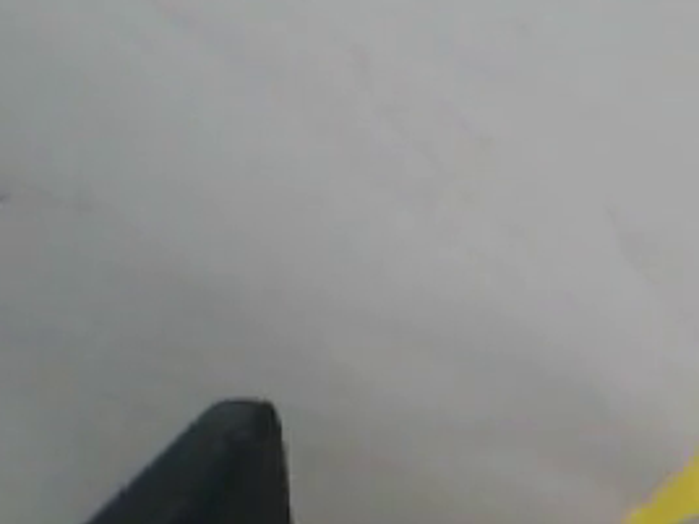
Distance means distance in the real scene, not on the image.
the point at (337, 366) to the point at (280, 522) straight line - 12.1 cm
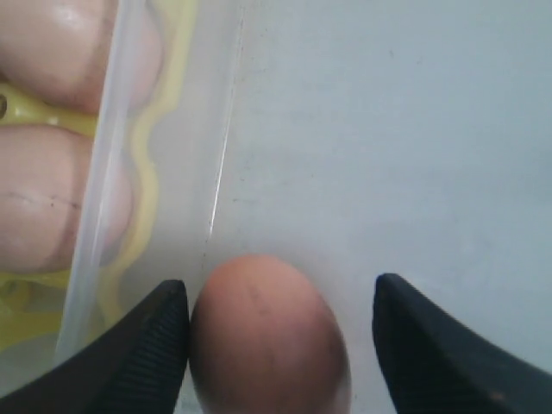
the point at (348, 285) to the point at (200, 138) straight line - 7.6 cm
